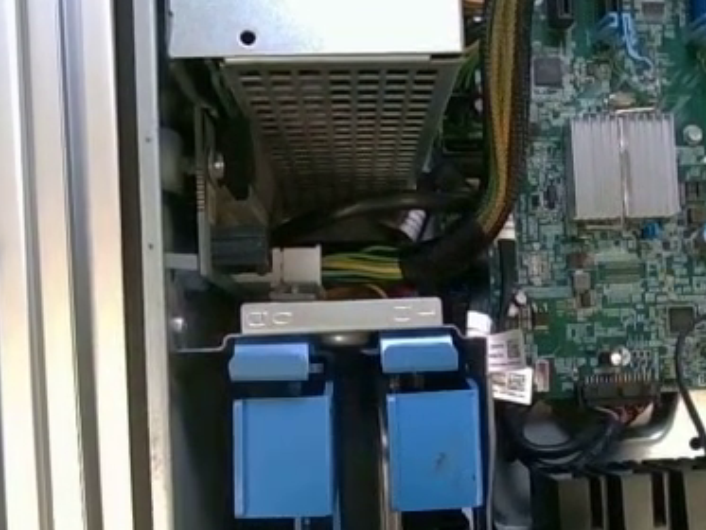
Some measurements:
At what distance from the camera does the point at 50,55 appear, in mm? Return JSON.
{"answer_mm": 337}
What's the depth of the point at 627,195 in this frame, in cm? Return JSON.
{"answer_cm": 29.6}
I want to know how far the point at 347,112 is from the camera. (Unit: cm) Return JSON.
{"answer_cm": 19.4}
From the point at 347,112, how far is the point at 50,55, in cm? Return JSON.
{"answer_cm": 19.7}
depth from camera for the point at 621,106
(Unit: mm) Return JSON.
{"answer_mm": 308}
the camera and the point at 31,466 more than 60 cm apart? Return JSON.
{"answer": false}
